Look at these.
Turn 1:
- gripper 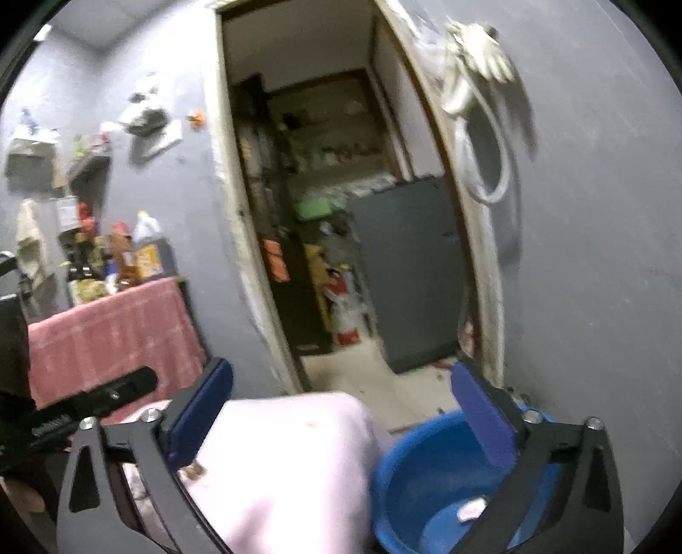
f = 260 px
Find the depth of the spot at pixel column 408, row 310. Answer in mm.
1124 millimetres
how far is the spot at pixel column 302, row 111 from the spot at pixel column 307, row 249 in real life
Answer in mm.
1198 millimetres
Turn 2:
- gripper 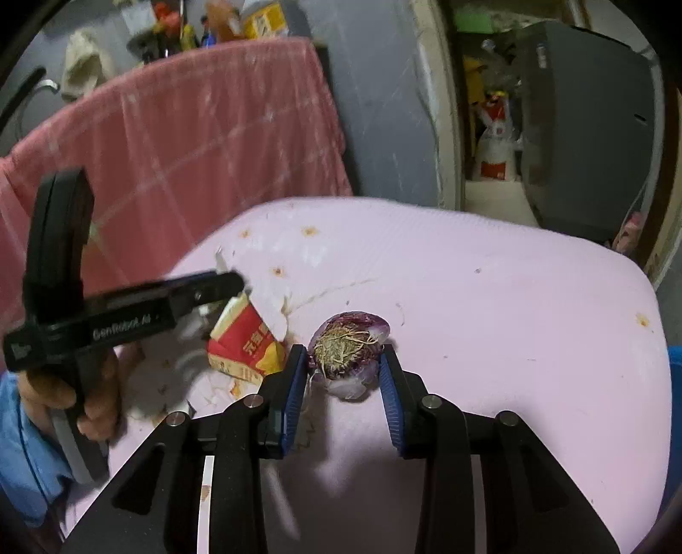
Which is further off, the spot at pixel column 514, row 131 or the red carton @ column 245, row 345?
the spot at pixel column 514, row 131
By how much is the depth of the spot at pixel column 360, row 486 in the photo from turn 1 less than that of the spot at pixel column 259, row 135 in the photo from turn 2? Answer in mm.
127 millimetres
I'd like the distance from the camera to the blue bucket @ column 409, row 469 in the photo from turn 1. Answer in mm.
316 millimetres
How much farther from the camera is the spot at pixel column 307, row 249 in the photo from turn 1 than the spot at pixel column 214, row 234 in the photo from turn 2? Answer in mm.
1373 millimetres
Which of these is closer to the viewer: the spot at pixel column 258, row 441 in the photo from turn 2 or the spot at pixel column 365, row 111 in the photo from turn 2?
the spot at pixel column 258, row 441 in the photo from turn 2
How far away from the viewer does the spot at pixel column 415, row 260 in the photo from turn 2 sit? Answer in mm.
175 millimetres
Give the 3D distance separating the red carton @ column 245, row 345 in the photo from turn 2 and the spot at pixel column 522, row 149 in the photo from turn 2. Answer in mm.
1499 millimetres
